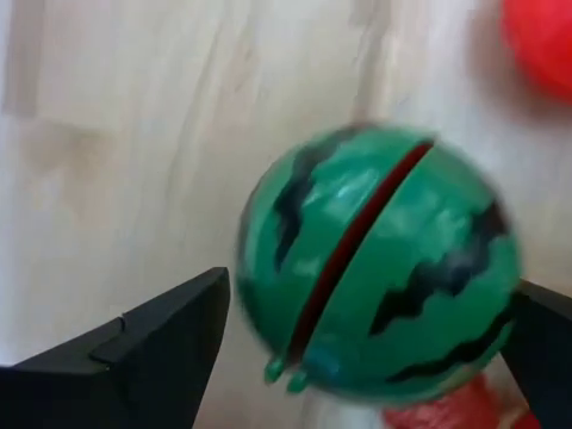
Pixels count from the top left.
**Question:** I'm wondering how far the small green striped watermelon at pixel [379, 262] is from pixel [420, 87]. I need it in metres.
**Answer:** 0.069 m

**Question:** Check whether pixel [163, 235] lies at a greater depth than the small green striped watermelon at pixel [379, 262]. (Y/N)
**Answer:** Y

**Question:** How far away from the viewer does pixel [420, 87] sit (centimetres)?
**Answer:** 11.1 cm

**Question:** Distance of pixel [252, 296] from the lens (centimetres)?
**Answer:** 7.8 cm

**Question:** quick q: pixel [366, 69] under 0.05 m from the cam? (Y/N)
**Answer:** N

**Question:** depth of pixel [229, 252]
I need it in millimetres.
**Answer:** 125 mm

